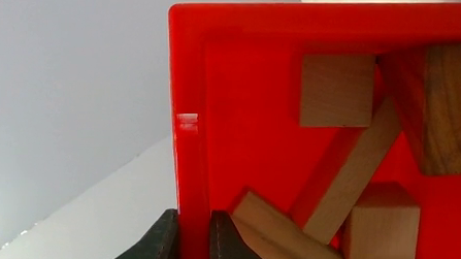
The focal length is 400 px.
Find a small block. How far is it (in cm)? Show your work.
Pixel: (336, 81)
Opposite edges: (301, 90), (372, 90)
Apparent size = 372 - 301 = 71 px
Real size ≈ 2.8 cm
Distance from the camera = focal length · real size / apparent size = 400 · 2.8 / 71 = 15.8 cm
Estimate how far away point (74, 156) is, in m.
0.70
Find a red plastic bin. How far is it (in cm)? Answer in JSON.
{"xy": [235, 54], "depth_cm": 16.3}
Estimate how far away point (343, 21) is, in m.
0.11
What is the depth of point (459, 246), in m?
0.16
